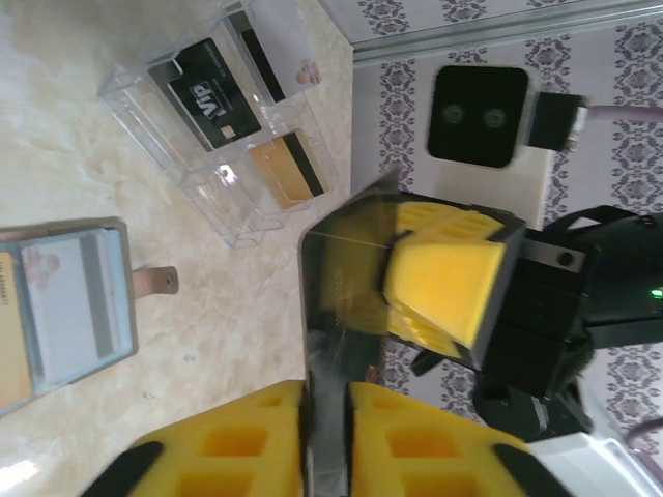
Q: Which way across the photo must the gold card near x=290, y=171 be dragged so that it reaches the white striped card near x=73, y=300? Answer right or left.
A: left
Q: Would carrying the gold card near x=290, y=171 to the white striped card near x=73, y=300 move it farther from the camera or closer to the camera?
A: closer
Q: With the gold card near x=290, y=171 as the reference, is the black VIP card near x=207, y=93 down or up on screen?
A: up
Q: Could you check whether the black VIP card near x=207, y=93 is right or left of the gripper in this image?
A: left
